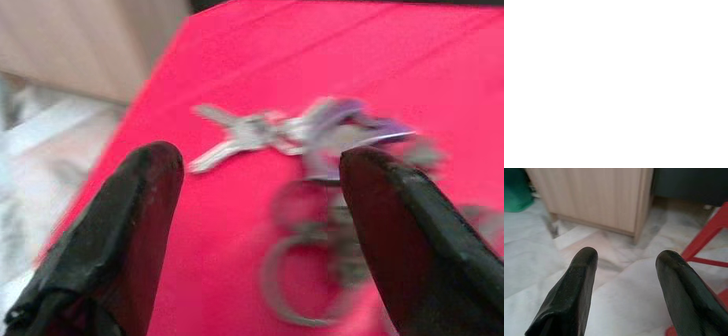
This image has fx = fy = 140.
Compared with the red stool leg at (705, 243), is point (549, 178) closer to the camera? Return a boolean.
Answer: False
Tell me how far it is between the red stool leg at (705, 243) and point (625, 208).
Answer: 35 centimeters.
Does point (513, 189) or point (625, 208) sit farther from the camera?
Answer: Point (513, 189).
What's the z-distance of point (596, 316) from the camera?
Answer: 57 centimeters.
